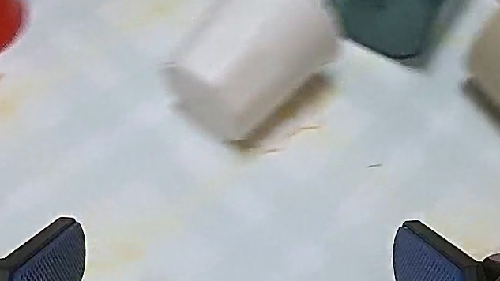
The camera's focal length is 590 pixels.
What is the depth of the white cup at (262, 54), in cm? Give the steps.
True span: about 5.7 cm
Opposite edges: (209, 8), (301, 89)
Span in the image = sqrt((301 - 209)^2 + (89 - 8)^2) = 123 px
Depth = focal length * true span / span in the image = 590 * 5.7 / 123 = 27.3 cm
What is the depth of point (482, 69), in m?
0.280
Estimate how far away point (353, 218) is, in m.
0.261
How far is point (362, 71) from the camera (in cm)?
31.8
